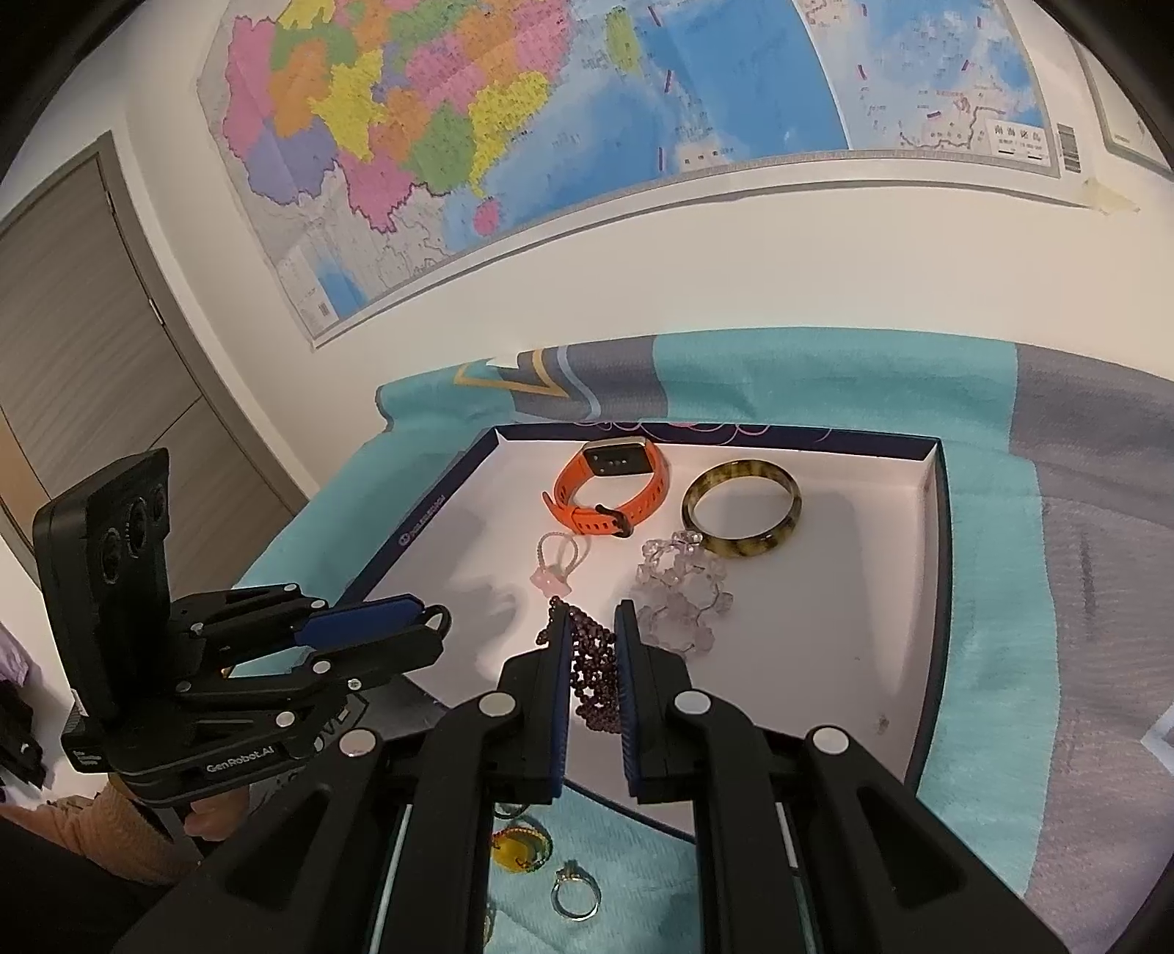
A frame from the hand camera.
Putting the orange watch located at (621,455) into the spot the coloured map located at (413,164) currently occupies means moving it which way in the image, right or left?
Left
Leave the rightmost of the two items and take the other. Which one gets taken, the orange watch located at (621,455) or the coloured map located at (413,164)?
The coloured map
